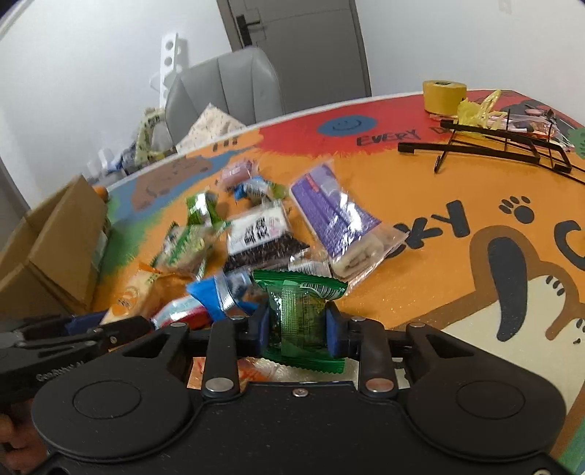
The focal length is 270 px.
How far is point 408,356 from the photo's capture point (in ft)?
0.267

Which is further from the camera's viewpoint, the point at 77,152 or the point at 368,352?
the point at 77,152

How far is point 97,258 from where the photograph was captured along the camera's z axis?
0.938 ft

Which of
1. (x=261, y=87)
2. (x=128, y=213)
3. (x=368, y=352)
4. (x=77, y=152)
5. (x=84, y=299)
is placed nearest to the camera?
(x=368, y=352)

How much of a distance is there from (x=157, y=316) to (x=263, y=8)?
6.122ft

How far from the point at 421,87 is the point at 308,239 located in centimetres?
122.3

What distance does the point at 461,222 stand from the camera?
0.206m

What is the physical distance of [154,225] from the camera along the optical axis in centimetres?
31.8

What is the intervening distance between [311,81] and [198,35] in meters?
0.840

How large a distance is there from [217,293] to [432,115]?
1.351ft

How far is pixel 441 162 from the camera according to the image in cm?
27.3

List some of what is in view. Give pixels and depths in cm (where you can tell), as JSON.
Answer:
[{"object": "yellow tape roll", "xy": [444, 95], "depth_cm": 34.6}, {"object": "purple pack", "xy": [329, 208], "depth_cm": 20.7}, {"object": "green snack packet", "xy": [300, 292], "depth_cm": 12.0}, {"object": "black wire rack", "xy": [494, 146]}, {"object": "black-and-white pack", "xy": [260, 234], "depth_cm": 19.8}]

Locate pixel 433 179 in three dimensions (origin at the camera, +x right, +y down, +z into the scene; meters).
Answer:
(0.138, -0.065, 0.255)

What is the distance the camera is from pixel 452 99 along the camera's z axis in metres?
0.344

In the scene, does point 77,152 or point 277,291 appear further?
point 77,152

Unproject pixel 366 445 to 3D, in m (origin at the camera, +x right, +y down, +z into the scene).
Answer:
(0.012, 0.038, 0.039)

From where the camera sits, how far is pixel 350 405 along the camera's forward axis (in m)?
0.051

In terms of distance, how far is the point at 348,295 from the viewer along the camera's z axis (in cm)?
18.5
